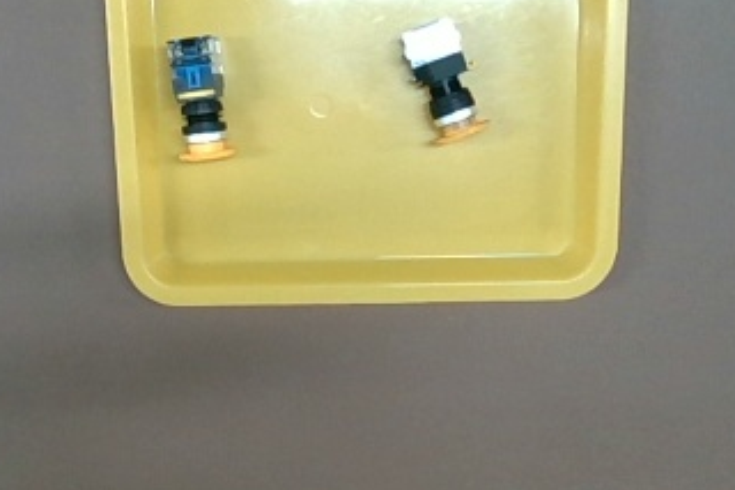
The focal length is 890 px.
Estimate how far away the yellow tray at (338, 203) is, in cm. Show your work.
Real size ≈ 33.2 cm
Edges: (114, 105), (624, 91)
Apparent size = √((624 - 114)² + (105 - 91)²) = 510 px
Distance from the camera = focal length · real size / apparent size = 890 · 33.2 / 510 = 57.9 cm
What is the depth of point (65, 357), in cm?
65.0
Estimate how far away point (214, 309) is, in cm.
63.7
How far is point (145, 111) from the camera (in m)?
0.599
